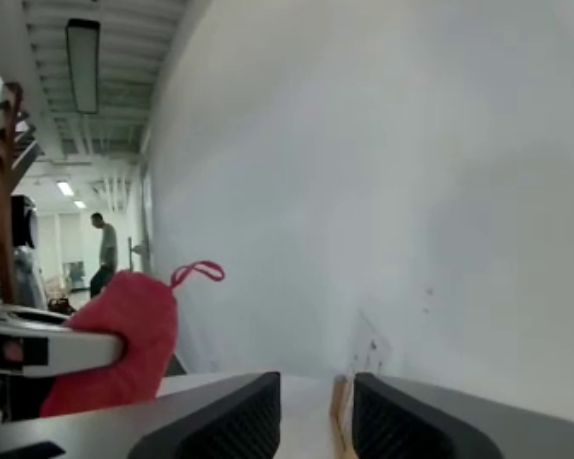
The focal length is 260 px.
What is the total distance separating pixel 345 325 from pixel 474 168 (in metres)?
0.313

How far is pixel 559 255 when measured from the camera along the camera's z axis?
0.166 meters

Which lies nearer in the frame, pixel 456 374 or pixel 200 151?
pixel 456 374

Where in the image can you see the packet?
(340, 427)

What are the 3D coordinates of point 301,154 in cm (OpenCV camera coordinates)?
(2.6, -14.5, 49.0)

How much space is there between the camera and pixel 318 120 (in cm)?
44.4

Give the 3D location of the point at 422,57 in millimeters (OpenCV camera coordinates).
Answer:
(166, -226, 271)

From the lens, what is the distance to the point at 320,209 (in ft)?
1.494

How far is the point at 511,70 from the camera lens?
0.188 meters

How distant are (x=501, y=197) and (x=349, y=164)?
227mm

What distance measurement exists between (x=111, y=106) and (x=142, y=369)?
11.116 ft

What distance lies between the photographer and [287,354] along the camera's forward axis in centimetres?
57.3

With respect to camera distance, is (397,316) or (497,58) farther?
(397,316)

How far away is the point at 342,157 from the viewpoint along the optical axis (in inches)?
15.83

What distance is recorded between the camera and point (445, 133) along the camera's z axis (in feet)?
0.858

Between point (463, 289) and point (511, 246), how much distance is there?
7.4cm

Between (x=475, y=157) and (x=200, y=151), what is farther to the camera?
(x=200, y=151)

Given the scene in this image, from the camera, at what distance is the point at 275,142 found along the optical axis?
0.562 meters
